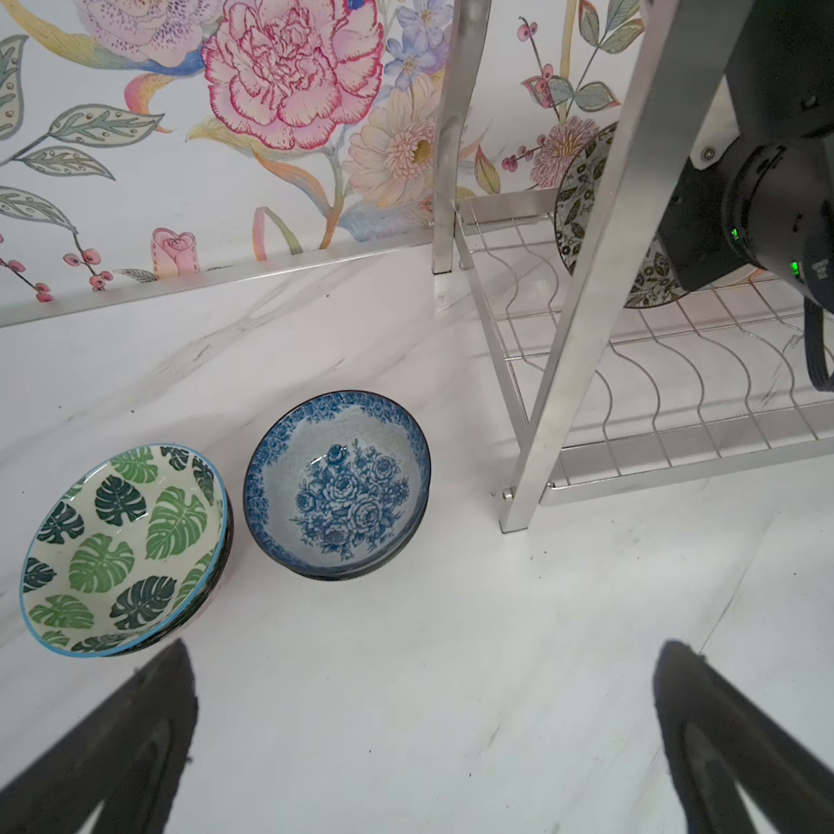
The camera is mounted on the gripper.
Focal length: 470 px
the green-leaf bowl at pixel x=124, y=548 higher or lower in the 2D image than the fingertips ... Higher
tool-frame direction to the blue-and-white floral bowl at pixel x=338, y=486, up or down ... Down
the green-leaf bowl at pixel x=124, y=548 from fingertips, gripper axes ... 0.205 m left, 0.139 m down, 0.182 m forward
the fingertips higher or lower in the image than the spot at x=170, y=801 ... Higher
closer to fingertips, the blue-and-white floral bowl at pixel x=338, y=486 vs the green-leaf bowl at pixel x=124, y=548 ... The blue-and-white floral bowl
